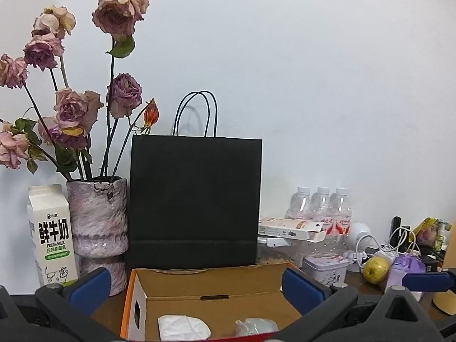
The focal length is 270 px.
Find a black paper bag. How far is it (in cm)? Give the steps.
Pixel: (195, 190)
Endpoints: (192, 268), (196, 137)
Size in pixels = √((196 - 192)² + (268 - 137)²) = 131 px
True size ≈ 25.6 cm
Distance = focal length × true size / size in pixels = 270 × 25.6 / 131 = 52.8 cm
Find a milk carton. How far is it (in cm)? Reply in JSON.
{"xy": [49, 216], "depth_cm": 43.0}
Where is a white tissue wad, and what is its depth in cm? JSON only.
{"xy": [173, 326], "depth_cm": 40.8}
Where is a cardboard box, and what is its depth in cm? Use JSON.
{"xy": [223, 295], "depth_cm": 53.7}
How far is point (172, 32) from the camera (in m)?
0.552
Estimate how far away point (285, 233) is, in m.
0.539
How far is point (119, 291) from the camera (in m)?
0.527
